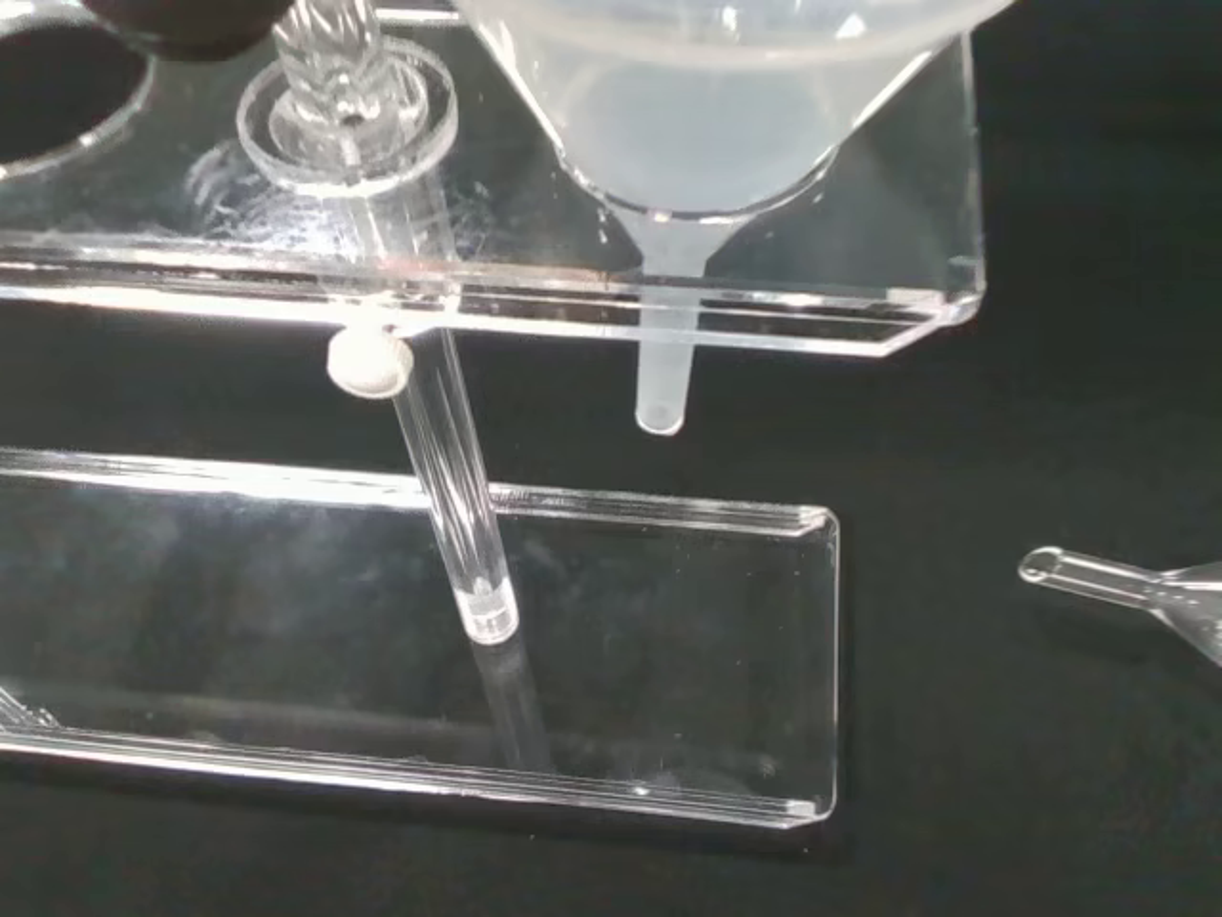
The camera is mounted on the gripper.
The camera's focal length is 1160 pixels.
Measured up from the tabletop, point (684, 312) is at 7.2 inches.
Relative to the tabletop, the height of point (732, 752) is 0.0 inches.
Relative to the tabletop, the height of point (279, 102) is 7.4 inches.
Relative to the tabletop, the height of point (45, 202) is 7.4 inches.
